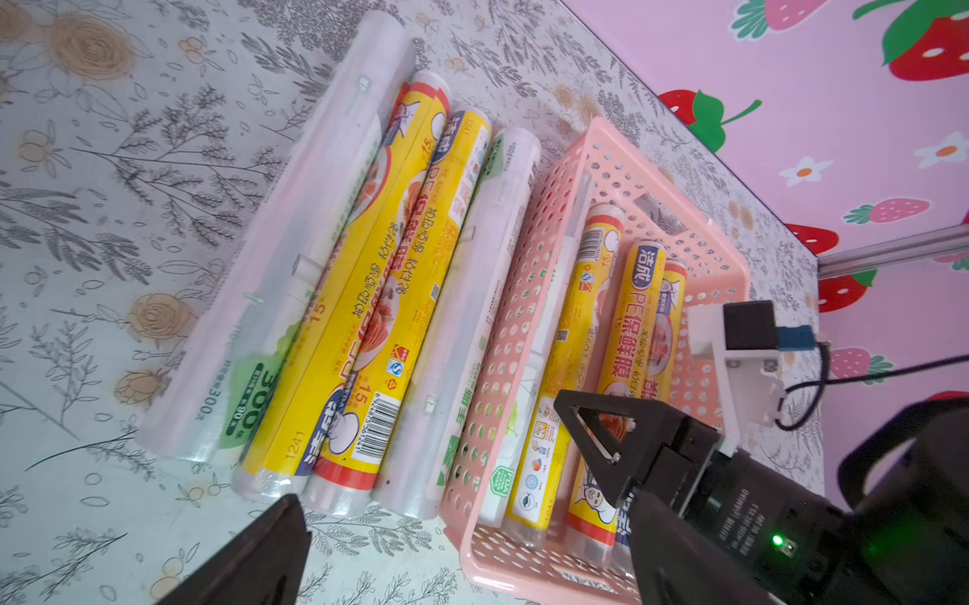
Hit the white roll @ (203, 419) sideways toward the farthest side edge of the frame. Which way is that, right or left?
Right.

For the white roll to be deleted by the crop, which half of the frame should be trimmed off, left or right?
Left.

